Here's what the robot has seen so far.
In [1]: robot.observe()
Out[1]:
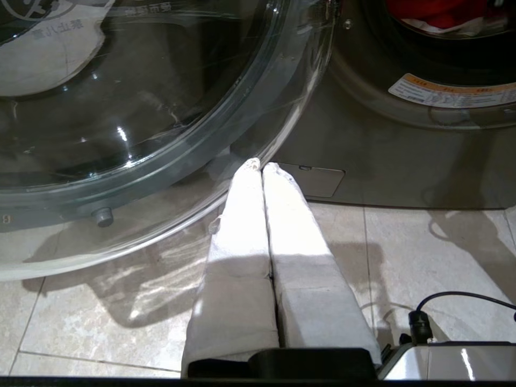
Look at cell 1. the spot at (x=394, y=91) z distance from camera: 570 mm.
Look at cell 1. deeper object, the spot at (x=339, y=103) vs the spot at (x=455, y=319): The spot at (x=455, y=319).
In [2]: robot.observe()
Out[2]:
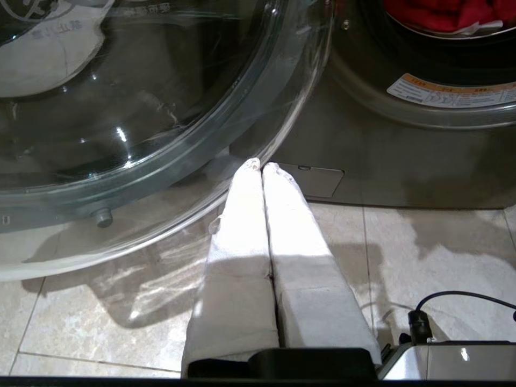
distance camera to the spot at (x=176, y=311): 685 mm.
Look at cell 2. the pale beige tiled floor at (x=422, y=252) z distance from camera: 794 mm.
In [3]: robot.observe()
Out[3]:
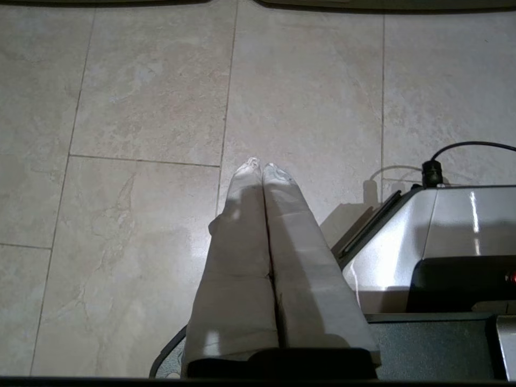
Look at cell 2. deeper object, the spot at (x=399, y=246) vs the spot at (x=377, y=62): The spot at (x=399, y=246).
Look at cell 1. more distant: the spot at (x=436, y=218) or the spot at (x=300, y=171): The spot at (x=436, y=218).
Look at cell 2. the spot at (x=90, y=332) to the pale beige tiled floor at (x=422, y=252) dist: 711 mm.
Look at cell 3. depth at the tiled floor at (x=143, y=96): 775 mm.
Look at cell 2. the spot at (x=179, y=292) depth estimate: 705 mm.
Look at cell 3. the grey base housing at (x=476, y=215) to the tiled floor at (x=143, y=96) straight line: 666 mm.
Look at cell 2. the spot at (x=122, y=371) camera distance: 623 mm.
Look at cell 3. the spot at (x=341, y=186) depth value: 743 mm.
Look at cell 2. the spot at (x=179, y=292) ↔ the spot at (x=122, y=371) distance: 175 mm.
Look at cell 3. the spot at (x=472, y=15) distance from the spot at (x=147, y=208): 834 mm.
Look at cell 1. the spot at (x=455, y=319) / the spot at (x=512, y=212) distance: 316 mm.
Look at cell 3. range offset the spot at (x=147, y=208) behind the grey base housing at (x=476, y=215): 250 mm.
